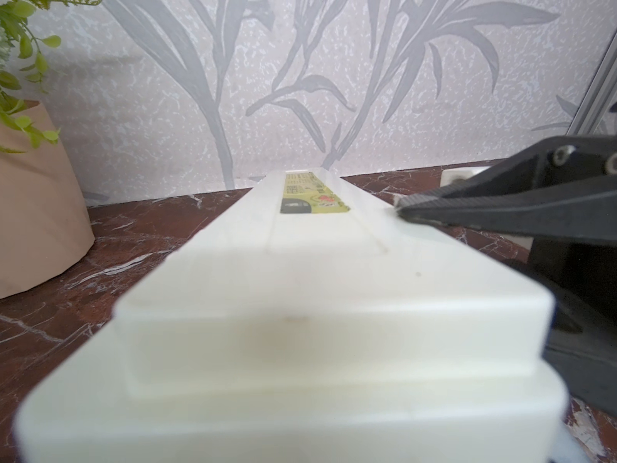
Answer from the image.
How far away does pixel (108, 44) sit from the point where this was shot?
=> 410 millimetres
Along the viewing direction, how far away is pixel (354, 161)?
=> 580 millimetres
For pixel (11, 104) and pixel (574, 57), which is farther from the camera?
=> Pixel (574, 57)
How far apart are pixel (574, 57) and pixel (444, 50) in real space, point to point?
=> 303 millimetres
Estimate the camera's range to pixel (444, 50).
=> 494 millimetres
